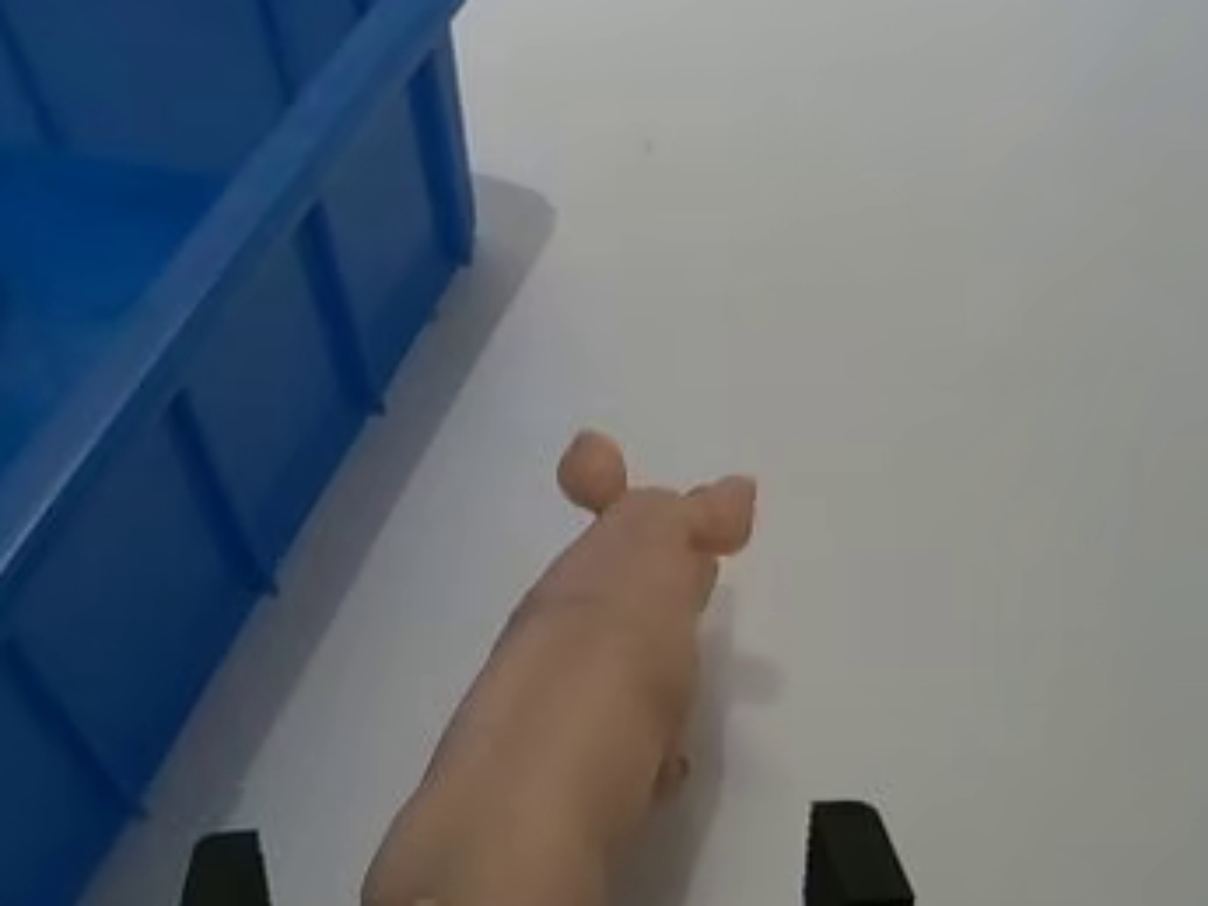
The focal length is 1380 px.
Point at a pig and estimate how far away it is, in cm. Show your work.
Pixel: (561, 743)
Edge pixels: (449, 725), (656, 803)
Apparent size = √((656 − 449)² + (803 − 725)²) = 221 px
Actual size ≈ 2.9 cm
Depth = focal length × actual size / apparent size = 1380 × 2.9 / 221 = 18.1 cm
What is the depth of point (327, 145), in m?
0.221
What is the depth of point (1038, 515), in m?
0.242
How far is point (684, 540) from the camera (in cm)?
19.7
